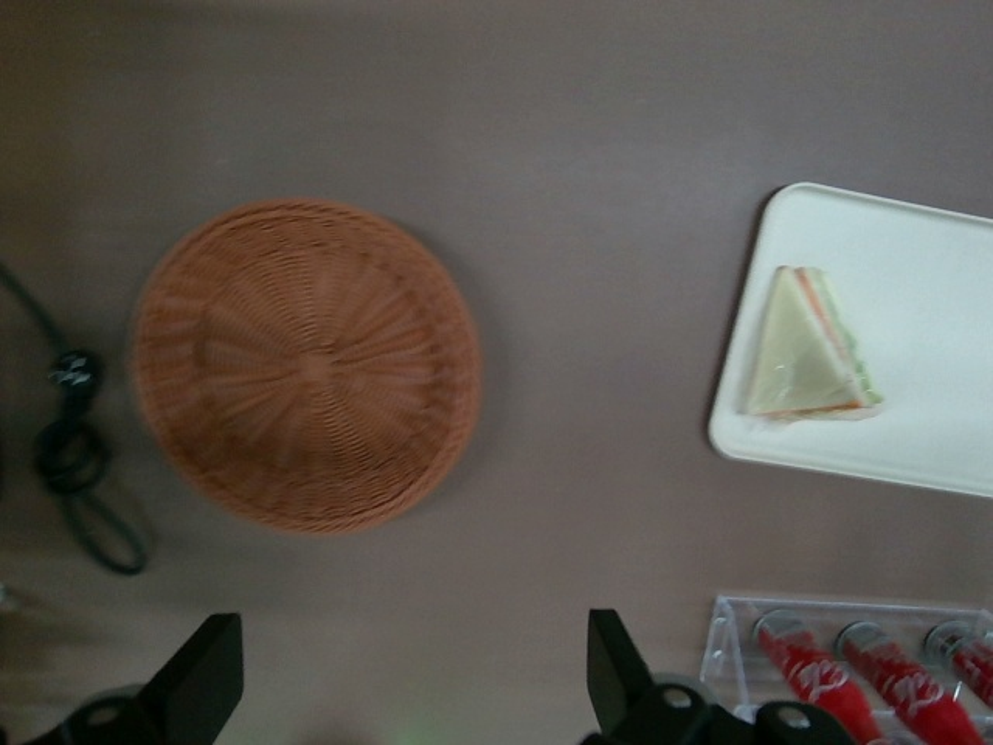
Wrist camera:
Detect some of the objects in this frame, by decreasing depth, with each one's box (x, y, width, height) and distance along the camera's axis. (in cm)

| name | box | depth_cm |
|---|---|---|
| clear plastic bin | [700, 596, 293, 149] | 65.2 |
| wrapped triangle sandwich | [745, 267, 138, 154] | 57.4 |
| white rectangular tray | [709, 183, 284, 314] | 56.7 |
| dark green cord | [0, 262, 147, 314] | 56.7 |
| red soda bottle | [754, 610, 133, 135] | 56.6 |
| red soda bottle | [836, 622, 148, 123] | 55.9 |
| round wicker basket | [133, 200, 348, 332] | 54.7 |

